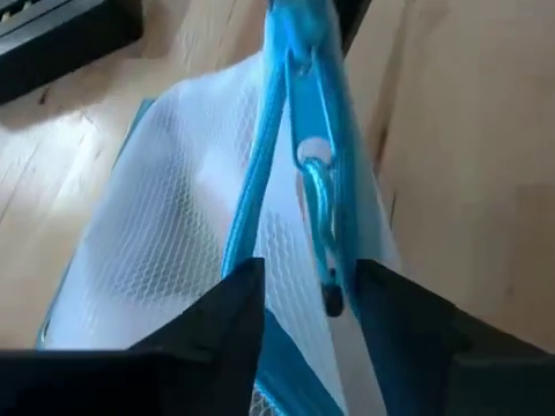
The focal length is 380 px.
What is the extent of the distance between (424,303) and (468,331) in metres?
0.01

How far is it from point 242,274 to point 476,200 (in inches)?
5.39

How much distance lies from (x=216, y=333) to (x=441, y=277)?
5.44 inches

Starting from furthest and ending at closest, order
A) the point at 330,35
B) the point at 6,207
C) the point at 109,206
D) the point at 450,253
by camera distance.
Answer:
the point at 6,207
the point at 109,206
the point at 450,253
the point at 330,35

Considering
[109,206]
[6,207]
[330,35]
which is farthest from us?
[6,207]

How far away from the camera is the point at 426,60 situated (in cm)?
21.6

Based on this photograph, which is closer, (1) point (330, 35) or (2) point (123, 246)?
(1) point (330, 35)

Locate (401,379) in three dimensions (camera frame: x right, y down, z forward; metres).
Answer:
(0.024, 0.034, 0.073)

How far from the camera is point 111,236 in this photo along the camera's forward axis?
209 millimetres

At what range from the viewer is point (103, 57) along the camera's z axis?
1.037ft

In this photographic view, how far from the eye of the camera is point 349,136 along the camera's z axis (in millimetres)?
100

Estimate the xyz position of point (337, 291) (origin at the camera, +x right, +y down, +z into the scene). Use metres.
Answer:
(0.017, 0.024, 0.106)

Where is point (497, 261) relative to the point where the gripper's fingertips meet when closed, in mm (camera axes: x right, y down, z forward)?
(88, 4, 56)

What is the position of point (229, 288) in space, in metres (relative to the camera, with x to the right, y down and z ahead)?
(-0.011, 0.018, 0.082)

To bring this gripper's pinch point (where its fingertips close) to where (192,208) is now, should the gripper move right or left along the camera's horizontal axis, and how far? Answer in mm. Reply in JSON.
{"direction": "left", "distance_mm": 57}

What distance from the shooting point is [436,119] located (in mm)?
200

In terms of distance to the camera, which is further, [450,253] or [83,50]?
[83,50]

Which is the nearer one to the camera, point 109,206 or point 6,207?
point 109,206

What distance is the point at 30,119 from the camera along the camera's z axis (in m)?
0.32

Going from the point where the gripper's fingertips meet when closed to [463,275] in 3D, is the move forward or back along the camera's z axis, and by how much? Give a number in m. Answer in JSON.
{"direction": "forward", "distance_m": 0.058}

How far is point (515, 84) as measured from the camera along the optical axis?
0.19 m

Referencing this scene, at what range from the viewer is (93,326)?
0.612 feet

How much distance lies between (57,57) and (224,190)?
22.3 cm

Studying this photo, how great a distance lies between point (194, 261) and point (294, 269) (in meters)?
0.06

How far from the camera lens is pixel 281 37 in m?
0.09

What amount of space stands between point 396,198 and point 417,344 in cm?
13.3

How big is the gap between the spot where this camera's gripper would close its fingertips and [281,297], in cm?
4.8
